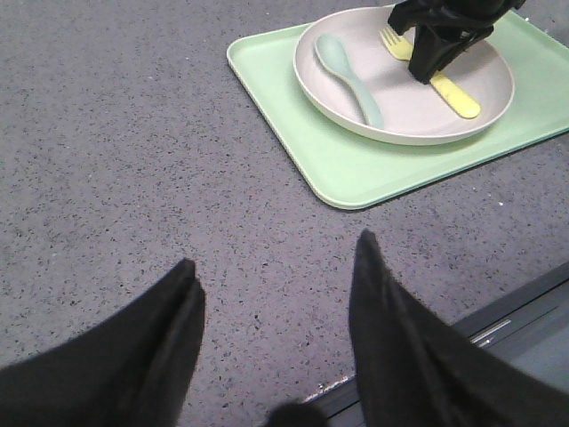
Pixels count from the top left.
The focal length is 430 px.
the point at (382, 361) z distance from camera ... 9.5 centimetres
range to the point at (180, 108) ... 43.9 centimetres
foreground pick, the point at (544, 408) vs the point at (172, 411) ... the point at (544, 408)
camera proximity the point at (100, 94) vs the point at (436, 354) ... the point at (436, 354)
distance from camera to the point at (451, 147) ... 41.2 centimetres
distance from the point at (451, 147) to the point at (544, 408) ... 37.8 centimetres
